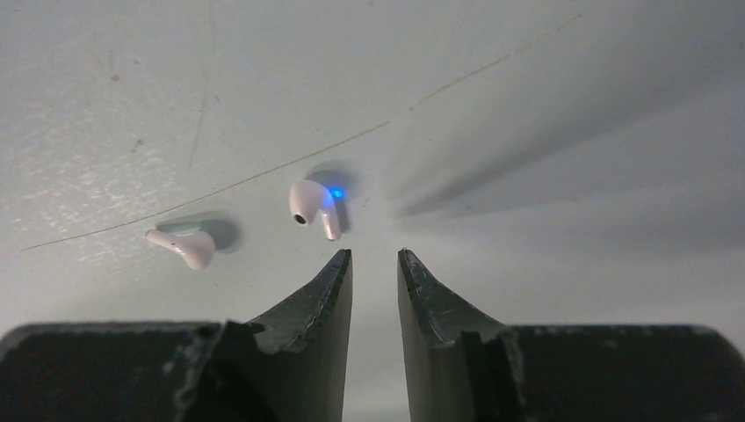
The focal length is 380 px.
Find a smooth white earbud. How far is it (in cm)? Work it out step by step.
Location: (311, 200)
Opposite edges: (293, 215), (335, 206)
Span in the image = √((335 − 293)² + (215 − 206)²) = 43 px
Physical span ≈ 1.8 cm
Depth = focal length × physical span / span in the image = 380 × 1.8 / 43 = 15.9 cm
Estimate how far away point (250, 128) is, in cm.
14.5
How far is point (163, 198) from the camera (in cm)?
16.3
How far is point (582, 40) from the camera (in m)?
0.124
